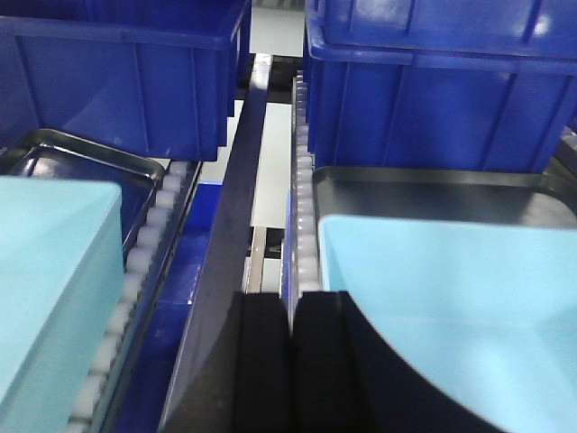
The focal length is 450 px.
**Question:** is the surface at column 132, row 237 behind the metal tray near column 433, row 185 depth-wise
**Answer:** no

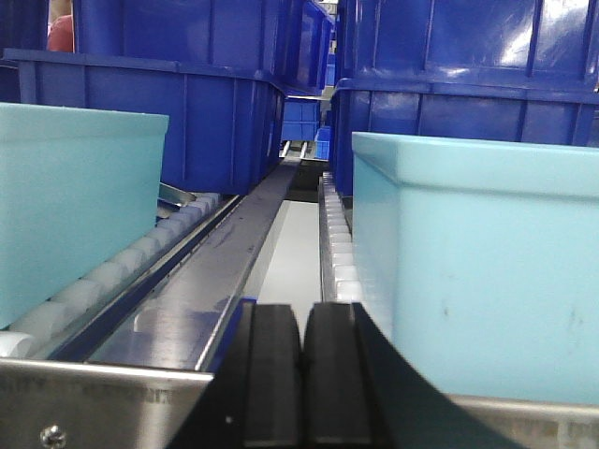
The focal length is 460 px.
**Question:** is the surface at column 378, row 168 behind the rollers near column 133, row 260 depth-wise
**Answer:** no

